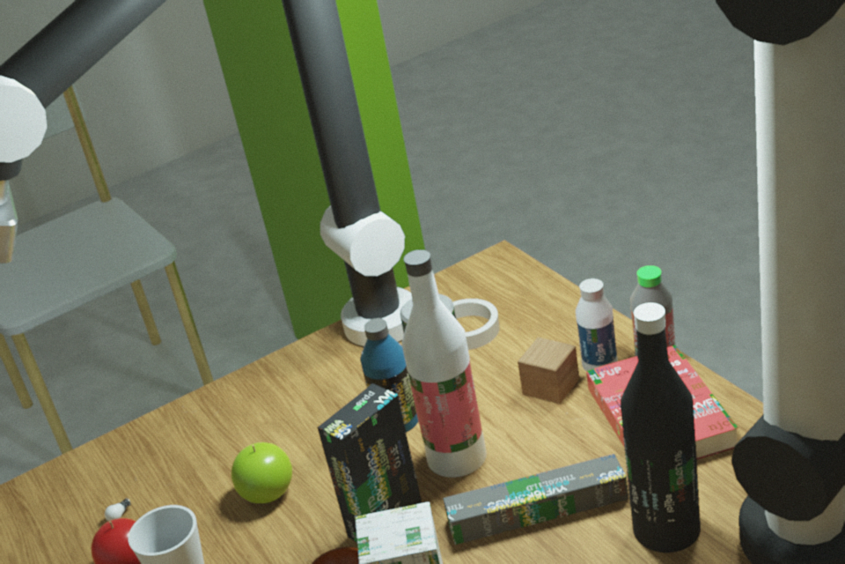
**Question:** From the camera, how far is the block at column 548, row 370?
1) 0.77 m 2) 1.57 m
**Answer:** 2

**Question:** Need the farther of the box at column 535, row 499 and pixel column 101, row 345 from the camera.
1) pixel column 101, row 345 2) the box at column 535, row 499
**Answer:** 1

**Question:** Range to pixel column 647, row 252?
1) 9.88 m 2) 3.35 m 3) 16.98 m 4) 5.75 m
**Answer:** 2

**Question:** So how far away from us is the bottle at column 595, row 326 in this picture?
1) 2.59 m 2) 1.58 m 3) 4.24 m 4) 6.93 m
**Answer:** 2

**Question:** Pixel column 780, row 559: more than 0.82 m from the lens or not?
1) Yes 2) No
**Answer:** 1

